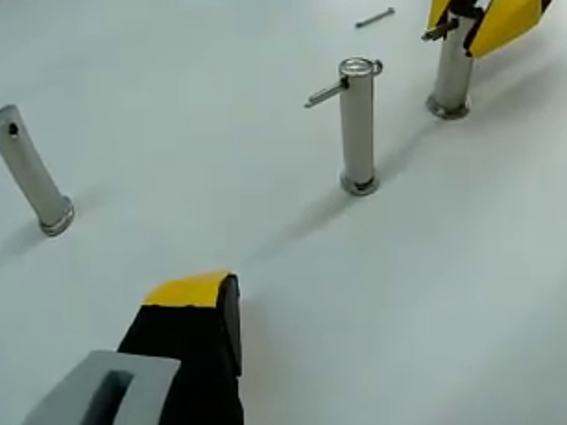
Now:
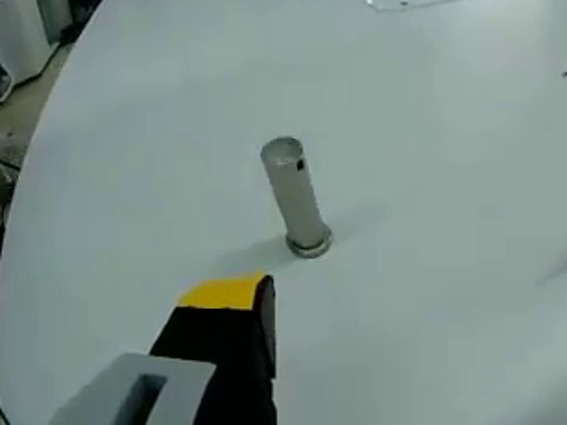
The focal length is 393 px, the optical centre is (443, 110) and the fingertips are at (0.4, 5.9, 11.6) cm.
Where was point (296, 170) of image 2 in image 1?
[11, 134]
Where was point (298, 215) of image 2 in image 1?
[33, 186]
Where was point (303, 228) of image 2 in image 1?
[42, 201]
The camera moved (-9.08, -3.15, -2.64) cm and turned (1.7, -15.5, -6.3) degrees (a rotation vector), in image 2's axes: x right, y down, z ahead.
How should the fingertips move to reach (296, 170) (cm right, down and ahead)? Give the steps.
In image 1: (11, 134)
Lens distortion: too large to triangulate
Depth by eye ≈ 16.1 cm
Right of the camera ≈ -6.4 cm
Down from the camera ≈ 2.7 cm
Offset = (right, down, depth) - fingertips = (-6.4, 2.7, 16.1) - (0.4, 5.9, 11.6) = (-6.8, -3.2, 4.5) cm
If I closed now, would that point be between the fingertips? no
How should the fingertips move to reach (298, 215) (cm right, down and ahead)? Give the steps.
In image 1: (33, 186)
Lens distortion: too large to triangulate
Depth by eye ≈ 17.4 cm
Right of the camera ≈ -6.9 cm
Down from the camera ≈ 5.0 cm
Offset = (right, down, depth) - fingertips = (-6.9, 5.0, 17.4) - (0.4, 5.9, 11.6) = (-7.3, -0.9, 5.8) cm
If I closed now, would that point be between the fingertips? no
